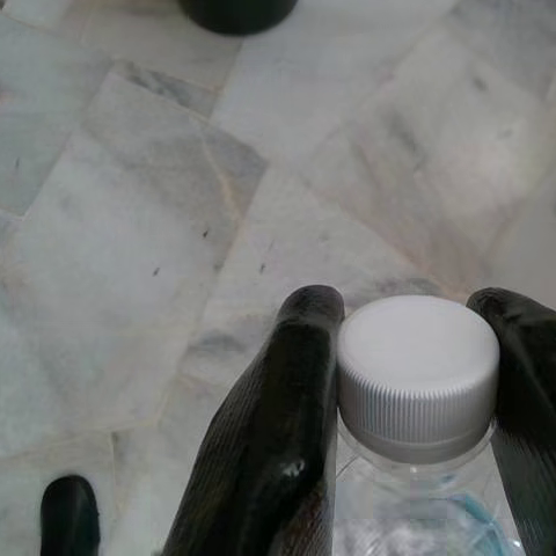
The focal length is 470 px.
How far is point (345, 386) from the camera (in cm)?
7.6
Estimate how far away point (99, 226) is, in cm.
74.9
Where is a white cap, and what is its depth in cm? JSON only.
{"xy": [417, 353], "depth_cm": 7.8}
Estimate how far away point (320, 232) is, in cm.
75.7
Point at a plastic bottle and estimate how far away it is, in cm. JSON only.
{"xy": [430, 408], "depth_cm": 7.1}
